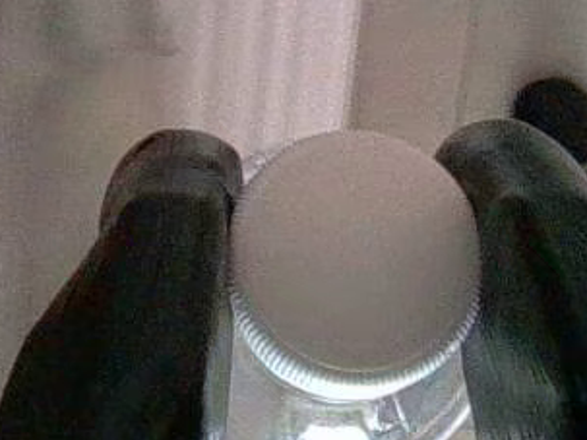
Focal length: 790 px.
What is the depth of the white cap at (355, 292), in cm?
8.3
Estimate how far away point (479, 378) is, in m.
0.083
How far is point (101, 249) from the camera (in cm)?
7.4
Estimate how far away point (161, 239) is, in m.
0.074
